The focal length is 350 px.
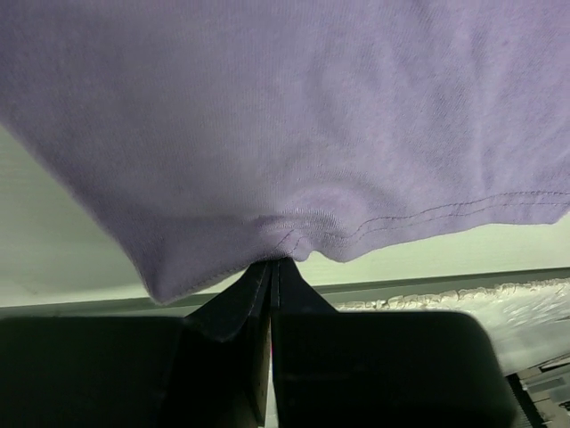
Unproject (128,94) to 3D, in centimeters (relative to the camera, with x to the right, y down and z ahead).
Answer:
(-3.6, -2.8, 7.9)

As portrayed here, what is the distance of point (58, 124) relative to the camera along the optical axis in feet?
0.27

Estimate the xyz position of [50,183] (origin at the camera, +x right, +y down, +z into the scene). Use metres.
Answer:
(-0.064, -0.010, 0.094)

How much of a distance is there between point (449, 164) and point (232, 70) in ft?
0.26

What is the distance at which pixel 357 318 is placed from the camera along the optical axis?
0.03 metres

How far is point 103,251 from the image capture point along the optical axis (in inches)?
4.82

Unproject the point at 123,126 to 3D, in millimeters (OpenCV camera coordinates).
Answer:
(-40, -23, 85)

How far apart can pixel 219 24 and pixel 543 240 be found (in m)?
0.22

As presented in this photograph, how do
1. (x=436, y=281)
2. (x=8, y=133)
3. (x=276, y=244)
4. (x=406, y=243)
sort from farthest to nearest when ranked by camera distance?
(x=436, y=281) → (x=406, y=243) → (x=276, y=244) → (x=8, y=133)

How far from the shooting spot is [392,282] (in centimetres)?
20.7

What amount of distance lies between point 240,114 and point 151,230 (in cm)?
5.4

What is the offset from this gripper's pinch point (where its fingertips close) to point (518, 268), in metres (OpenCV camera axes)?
(0.166, 0.018, 0.088)

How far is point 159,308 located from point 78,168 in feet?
0.32

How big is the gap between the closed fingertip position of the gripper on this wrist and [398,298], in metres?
0.11

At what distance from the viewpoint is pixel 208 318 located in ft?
0.25

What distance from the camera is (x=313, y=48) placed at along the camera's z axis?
7.8 cm

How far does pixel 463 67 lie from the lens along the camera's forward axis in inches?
3.50

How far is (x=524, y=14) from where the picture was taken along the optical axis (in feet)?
0.27

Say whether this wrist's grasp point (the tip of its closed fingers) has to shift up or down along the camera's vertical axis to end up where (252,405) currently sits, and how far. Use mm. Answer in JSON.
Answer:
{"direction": "down", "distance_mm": 23}

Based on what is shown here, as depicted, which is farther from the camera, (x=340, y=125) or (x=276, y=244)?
(x=276, y=244)

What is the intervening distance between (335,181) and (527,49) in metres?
0.06

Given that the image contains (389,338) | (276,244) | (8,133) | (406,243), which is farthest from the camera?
(406,243)

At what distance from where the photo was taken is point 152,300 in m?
0.16

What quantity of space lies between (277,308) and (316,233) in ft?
0.18

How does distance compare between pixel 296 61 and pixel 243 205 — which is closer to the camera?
pixel 296 61

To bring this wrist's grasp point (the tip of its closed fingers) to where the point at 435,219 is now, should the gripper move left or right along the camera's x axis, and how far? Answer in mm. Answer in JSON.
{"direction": "right", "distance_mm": 68}

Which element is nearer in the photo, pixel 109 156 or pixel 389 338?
pixel 389 338
